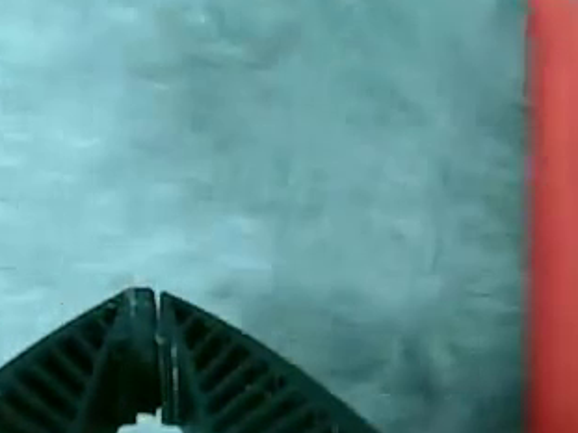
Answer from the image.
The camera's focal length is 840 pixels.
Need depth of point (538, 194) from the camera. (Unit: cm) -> 15.3 cm.
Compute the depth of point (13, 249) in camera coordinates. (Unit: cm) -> 14.6 cm.
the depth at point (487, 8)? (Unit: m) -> 0.146 m.
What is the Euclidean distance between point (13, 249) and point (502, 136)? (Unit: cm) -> 8.8 cm.
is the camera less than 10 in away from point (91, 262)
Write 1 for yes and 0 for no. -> 1
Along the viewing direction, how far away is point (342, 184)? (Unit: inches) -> 5.9 in.
